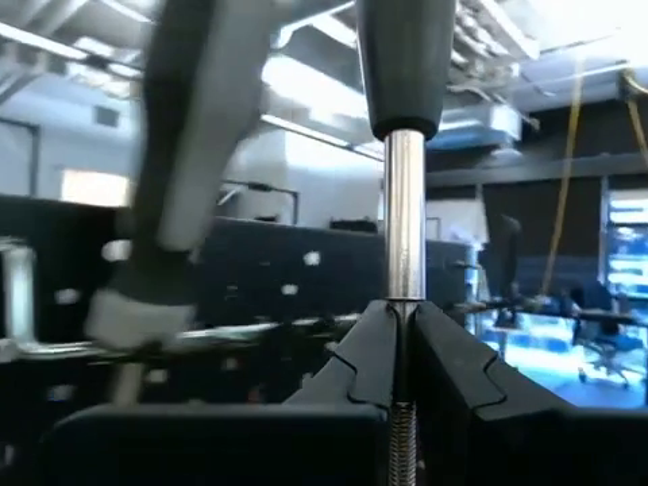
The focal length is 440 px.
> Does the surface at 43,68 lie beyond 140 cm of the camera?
yes
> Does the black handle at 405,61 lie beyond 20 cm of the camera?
no
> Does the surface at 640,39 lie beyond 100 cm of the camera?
yes
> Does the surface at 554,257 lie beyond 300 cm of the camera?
yes
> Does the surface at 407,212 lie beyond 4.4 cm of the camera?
yes
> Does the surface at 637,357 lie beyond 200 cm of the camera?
yes
